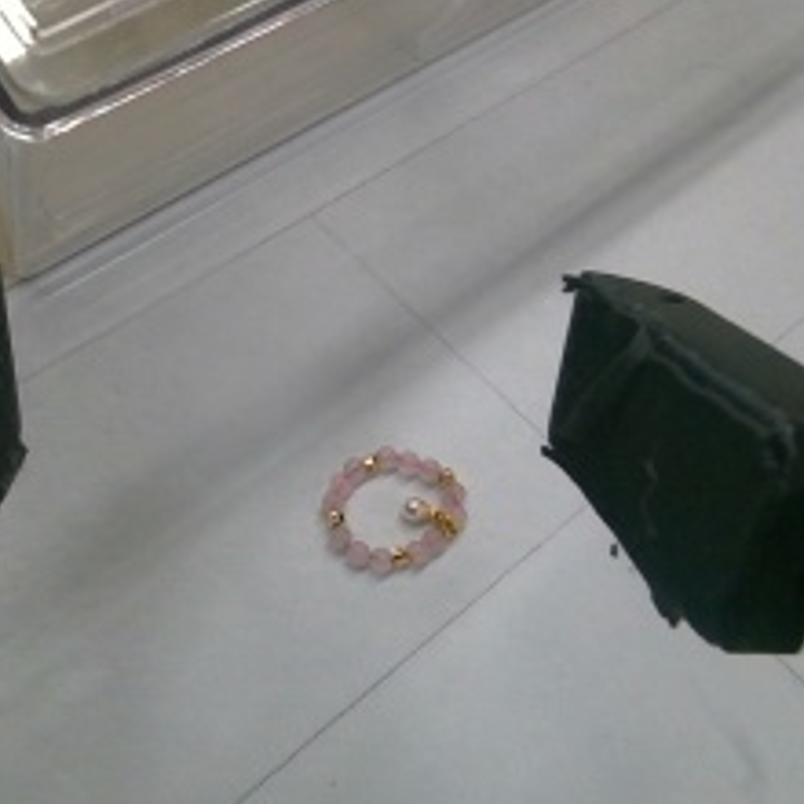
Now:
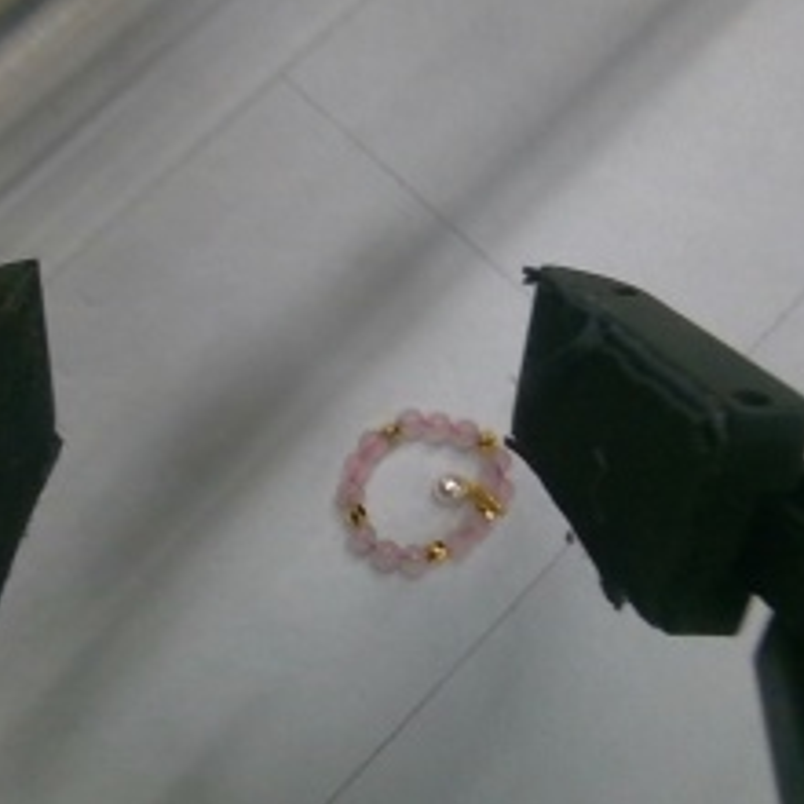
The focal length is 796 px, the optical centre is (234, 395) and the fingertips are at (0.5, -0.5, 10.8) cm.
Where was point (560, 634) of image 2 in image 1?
[508, 633]
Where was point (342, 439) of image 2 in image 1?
[331, 464]
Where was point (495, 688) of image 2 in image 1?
[444, 675]
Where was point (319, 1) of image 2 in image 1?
[346, 173]
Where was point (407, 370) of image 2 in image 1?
[388, 422]
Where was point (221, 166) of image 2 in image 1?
[257, 268]
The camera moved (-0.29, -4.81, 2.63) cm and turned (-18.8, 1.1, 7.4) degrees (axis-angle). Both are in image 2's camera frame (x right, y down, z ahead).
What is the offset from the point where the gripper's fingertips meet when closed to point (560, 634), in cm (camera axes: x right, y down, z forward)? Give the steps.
Same point in image 1: (508, 633)
Lens distortion: small
Corrected for the turn = (508, 633) rotated by (18.8, -1.1, -7.4) degrees = (492, 331)
Disparity in y = 331 - 634 = -303 px
Pixels from centre = 331 - 395 = -64 px
Depth = (focal length · move down - pixels from centre · move ahead) / disparity = (796 · (-4.81) - (-64) · 2.63) / (-303) = (-3828.76 - (-168.32)) / (-303) = -3660.44 / (-303) = 12.1 cm
Right of the camera = (x - centre x) · depth / focal length = (560 - 234) · 12.1 / 796 = 5.0 cm
Down from the camera = (y - centre y) · depth / focal length = (634 - 395) · 12.1 / 796 = 3.6 cm
Offset = (right, down, depth) - fingertips = (5.0, 3.6, 12.1) - (0.5, -0.5, 10.8) = (4.5, 4.1, 1.3) cm
Would closing now pinch that exact spot? no
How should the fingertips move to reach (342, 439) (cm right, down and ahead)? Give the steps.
Same point in image 1: (331, 464)
Lens distortion: small
Corrected for the turn = (331, 464) rotated by (18.8, -1.1, -7.4) degrees = (309, 187)
Disparity in y = 187 - 439 = -252 px
Pixels from centre = 187 - 395 = -208 px
Depth = (focal length · move down - pixels from centre · move ahead) / disparity = (796 · (-4.81) - (-208) · 2.63) / (-252) = (-3828.76 - (-547.04)) / (-252) = -3281.72 / (-252) = 13.0 cm
Right of the camera = (x - centre x) · depth / focal length = (342 - 234) · 13.0 / 796 = 1.8 cm
Down from the camera = (y - centre y) · depth / focal length = (439 - 395) · 13.0 / 796 = 0.7 cm
Offset = (right, down, depth) - fingertips = (1.8, 0.7, 13.0) - (0.5, -0.5, 10.8) = (1.3, 1.2, 2.2) cm
Would closing now pinch that exact spot? no
